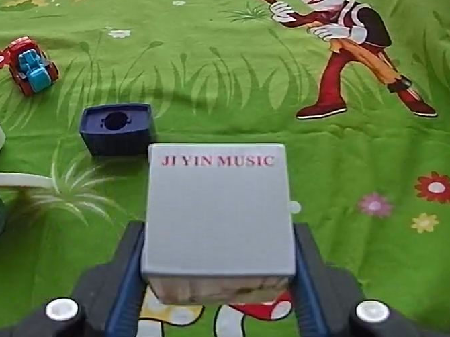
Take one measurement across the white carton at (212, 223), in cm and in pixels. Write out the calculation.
True span: about 3.9 cm
Endpoints: (146, 223), (291, 223)
Span in pixels = 291 - 146 = 145 px
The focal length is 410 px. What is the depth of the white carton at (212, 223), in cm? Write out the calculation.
Distance = focal length * true span / span in pixels = 410 * 3.9 / 145 = 11.0 cm
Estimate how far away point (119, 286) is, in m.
0.087
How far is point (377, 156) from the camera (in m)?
0.280
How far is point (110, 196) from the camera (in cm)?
26.5
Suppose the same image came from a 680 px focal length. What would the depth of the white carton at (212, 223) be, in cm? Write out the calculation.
Distance = focal length * true span / span in pixels = 680 * 3.9 / 145 = 18.3 cm
